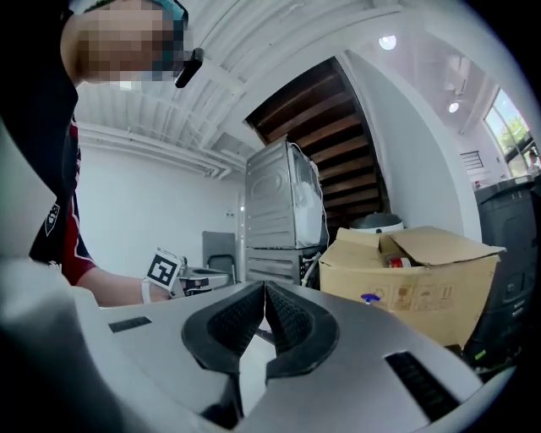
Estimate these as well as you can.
depth from camera for the point at [180, 117]
Use metres. Answer in JSON. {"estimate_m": 1.27}
depth from camera for the point at [210, 149]
Use metres. Answer in JSON. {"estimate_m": 1.70}
depth from camera for the point at [323, 239]
Use metres. Answer in JSON. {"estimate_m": 0.90}
depth from camera for the point at [289, 156]
Use metres. Answer in JSON. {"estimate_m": 0.84}
depth from camera for the point at [188, 128]
Use metres. Answer in JSON. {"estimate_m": 1.48}
